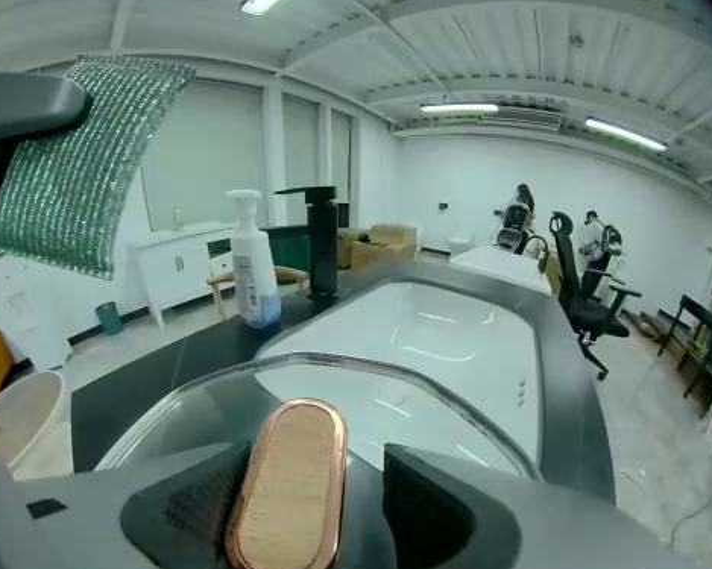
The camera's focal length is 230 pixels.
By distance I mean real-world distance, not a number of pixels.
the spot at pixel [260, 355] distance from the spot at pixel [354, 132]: 4798 mm
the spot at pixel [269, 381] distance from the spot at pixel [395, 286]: 385 mm
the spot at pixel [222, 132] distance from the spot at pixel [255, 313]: 3237 mm
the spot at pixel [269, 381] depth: 194 mm
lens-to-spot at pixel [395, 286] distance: 527 mm
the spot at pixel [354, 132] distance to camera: 4053 mm
